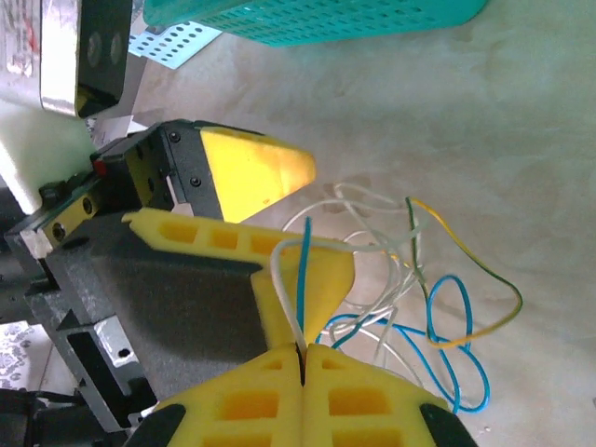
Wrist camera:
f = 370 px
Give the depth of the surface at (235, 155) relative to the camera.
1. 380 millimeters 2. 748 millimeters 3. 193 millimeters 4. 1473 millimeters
3.
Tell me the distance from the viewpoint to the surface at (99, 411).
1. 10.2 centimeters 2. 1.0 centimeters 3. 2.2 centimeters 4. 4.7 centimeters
1.
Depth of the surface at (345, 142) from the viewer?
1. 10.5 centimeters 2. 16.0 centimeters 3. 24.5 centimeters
3.
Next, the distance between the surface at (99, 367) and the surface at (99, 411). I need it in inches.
0.5 inches
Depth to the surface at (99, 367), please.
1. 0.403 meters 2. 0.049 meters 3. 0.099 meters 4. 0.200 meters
3.
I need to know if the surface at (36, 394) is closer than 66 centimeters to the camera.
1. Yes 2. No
1.
